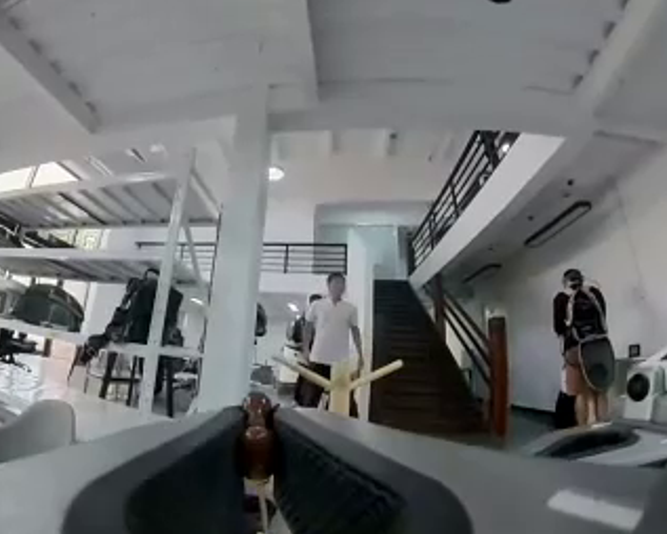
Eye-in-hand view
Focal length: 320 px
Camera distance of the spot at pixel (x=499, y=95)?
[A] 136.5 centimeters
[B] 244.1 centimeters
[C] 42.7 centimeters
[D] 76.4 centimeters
[B] 244.1 centimeters
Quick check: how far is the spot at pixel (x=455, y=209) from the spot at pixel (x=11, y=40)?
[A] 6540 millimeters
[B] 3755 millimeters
[A] 6540 millimeters
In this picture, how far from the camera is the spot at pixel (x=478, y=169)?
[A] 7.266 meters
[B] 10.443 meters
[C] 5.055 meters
[C] 5.055 meters
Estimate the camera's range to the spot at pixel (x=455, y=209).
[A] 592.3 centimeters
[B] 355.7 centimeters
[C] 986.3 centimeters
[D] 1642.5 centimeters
[A] 592.3 centimeters
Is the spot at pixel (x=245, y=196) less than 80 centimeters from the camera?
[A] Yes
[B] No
[B] No
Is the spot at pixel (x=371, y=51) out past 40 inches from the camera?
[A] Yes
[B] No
[A] Yes
